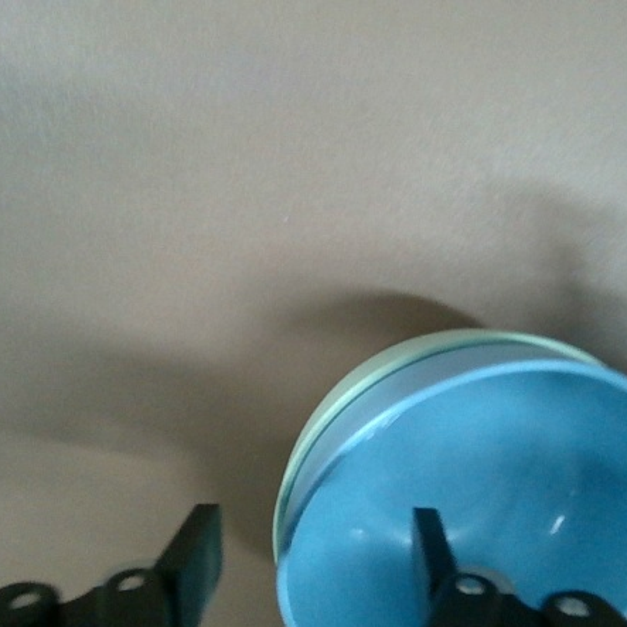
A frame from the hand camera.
How far should you strafe to line up with the green bowl at (446, 343)? I need it in centimetres. Round it. right: 4 centimeters
On the wrist camera, does the arm need to shift up or down to be pointed dead at the green bowl at (446, 343)? up
